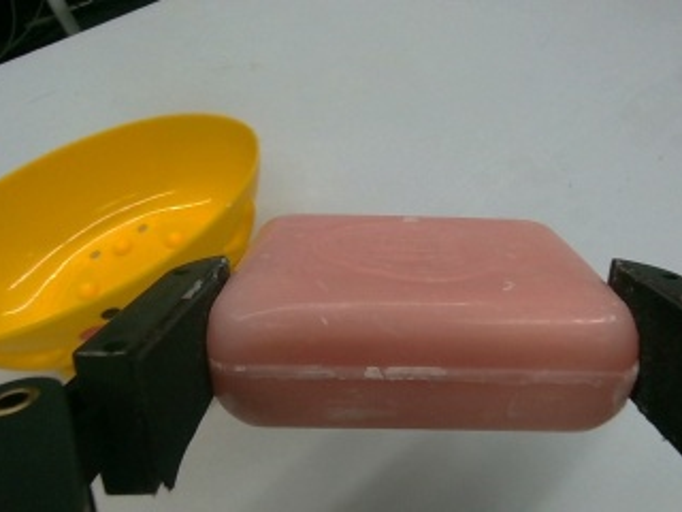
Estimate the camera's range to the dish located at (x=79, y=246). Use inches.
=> Its depth is about 7.6 inches.
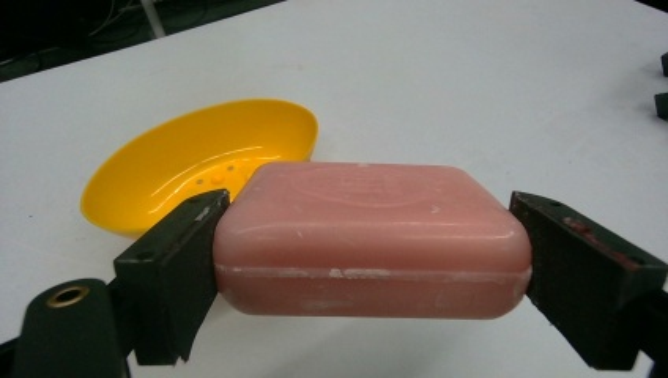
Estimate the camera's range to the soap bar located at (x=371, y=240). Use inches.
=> Its depth is about 2.9 inches.
